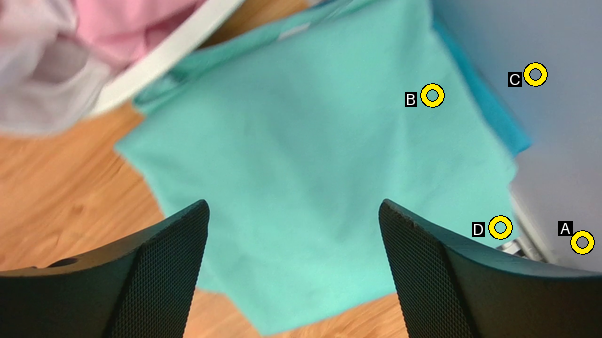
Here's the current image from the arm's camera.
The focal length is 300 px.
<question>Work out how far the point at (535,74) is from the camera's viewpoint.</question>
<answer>About 20.1 cm</answer>
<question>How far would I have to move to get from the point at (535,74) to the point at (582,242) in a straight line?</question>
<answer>About 16.9 cm</answer>
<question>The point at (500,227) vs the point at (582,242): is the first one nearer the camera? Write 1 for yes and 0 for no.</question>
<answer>1</answer>
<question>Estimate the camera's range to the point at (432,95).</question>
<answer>About 19.8 cm</answer>
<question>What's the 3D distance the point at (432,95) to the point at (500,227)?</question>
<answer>About 10.5 cm</answer>
